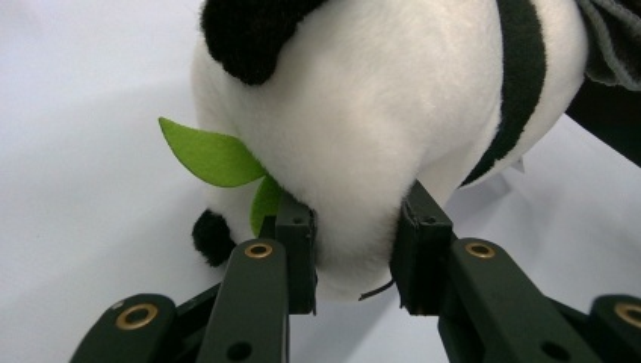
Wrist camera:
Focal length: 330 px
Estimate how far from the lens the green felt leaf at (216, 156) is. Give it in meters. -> 0.098
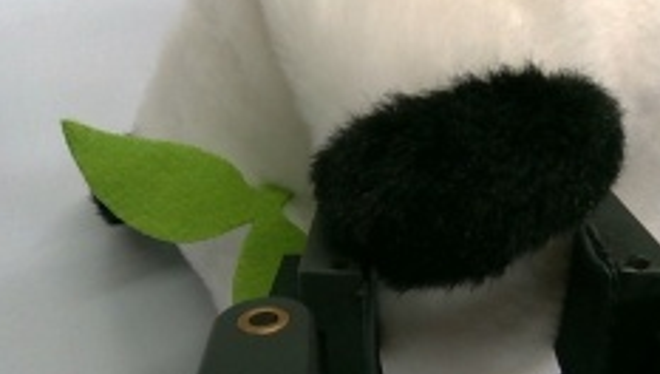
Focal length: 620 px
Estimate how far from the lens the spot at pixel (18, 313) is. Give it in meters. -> 0.151
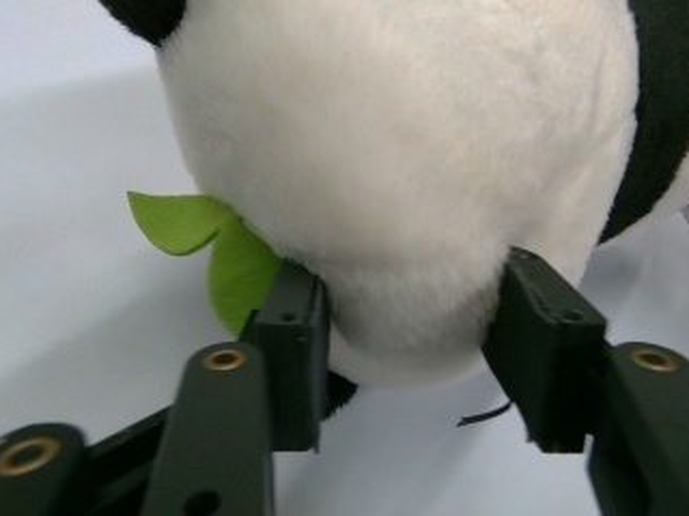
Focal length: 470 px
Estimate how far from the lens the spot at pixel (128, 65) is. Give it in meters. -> 0.206
